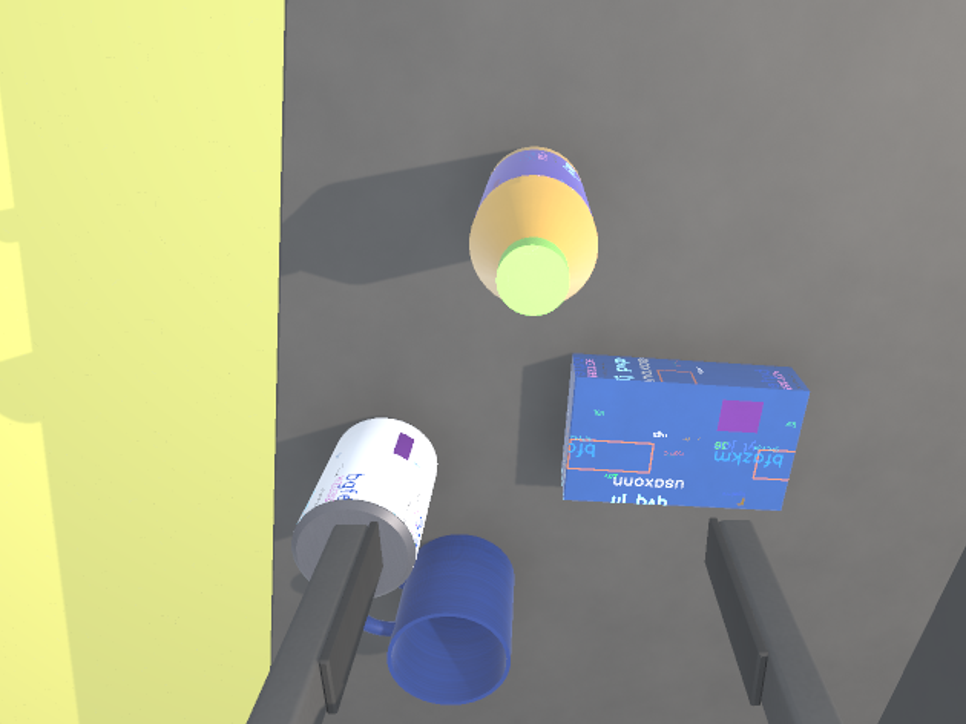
how far left or right do the fingers have to go to be in line with the can
A) right by 10.5 cm
B) left by 10.5 cm
B

Please identify which of the bottle and the box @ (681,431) is closest to the gripper fingertips.
A) the box
B) the bottle
B

Is 30 cm more than the distance from the fingertips to point (934,325)?
A) Yes
B) No
B

how far till the fingertips are even with the can
A) 37.0 cm
B) 25.4 cm
C) 54.0 cm
D) 78.7 cm
B

Point (680,0), relative to the gripper: left side or right side?
A) left
B) right
B

To point directly at point (546,118), which way does the arm need to shift in the wrist camera view, upward or downward?
A) down
B) up
B

